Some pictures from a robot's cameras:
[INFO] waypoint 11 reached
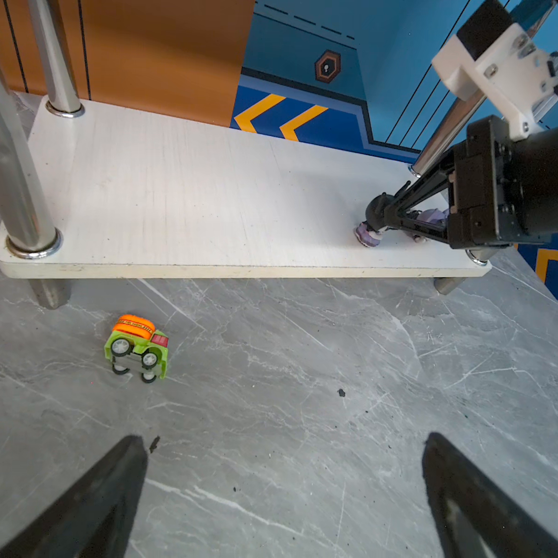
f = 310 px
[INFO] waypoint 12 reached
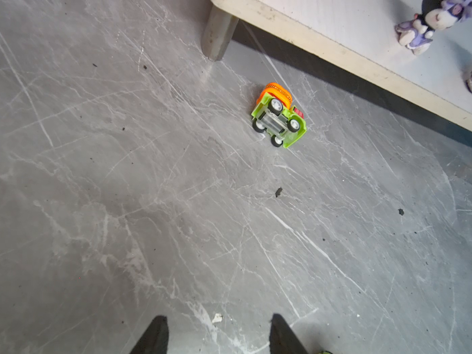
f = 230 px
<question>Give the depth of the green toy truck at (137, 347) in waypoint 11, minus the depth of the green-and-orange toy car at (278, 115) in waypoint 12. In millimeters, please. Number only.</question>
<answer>36</answer>
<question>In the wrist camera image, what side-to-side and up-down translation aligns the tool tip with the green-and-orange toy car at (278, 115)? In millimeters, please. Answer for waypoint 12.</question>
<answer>right 54, up 59</answer>
